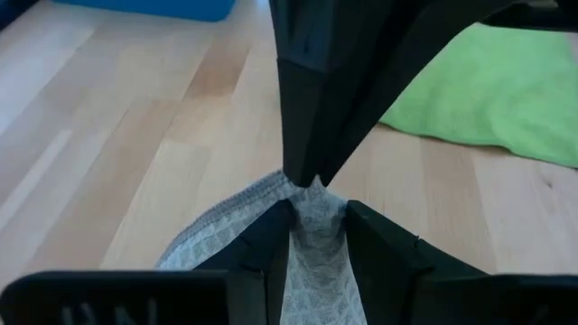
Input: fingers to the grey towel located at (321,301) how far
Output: 4.0 cm
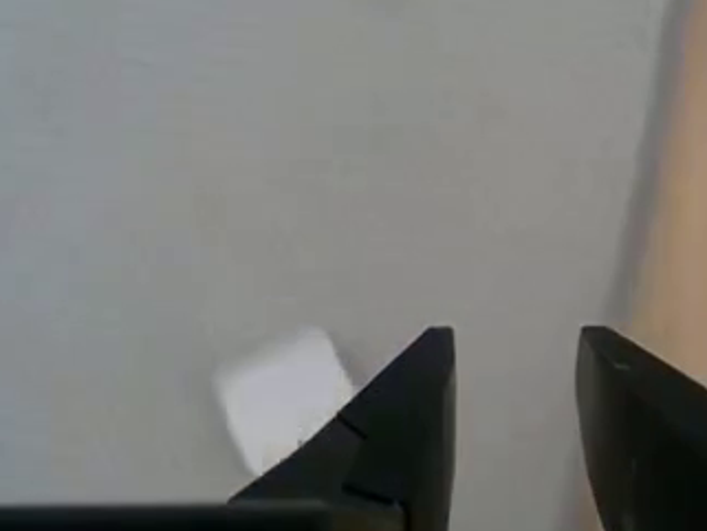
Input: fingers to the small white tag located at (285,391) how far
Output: 11.6 cm
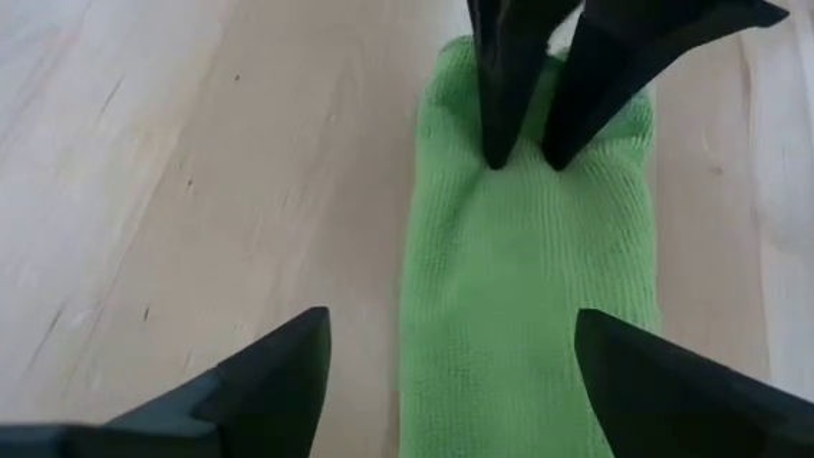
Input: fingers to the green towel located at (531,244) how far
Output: 7.6 cm
